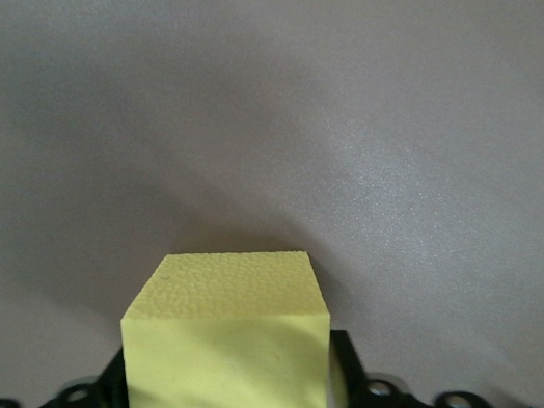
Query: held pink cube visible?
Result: no
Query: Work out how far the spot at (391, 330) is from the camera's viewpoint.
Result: 7.1 in
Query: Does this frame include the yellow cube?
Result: yes
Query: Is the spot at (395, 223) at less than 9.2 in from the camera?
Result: yes
